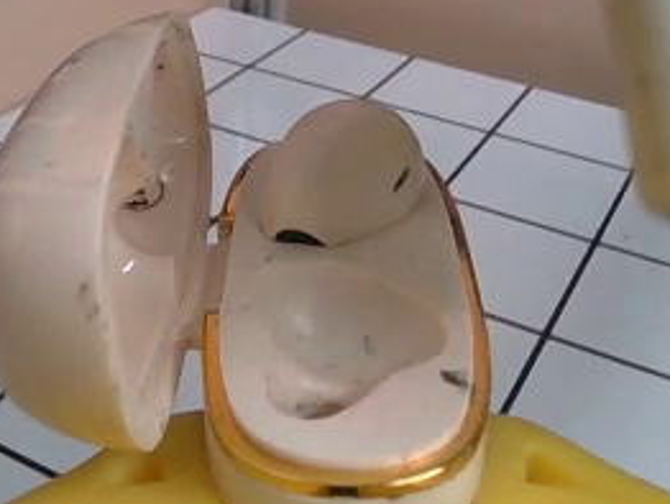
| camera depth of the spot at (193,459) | 8.1 cm |
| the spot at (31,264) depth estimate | 6.7 cm |
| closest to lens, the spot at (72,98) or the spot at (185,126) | The spot at (72,98) |
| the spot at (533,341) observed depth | 52.3 cm |
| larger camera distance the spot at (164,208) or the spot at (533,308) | The spot at (533,308) |
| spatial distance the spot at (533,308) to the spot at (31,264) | 49.7 cm |
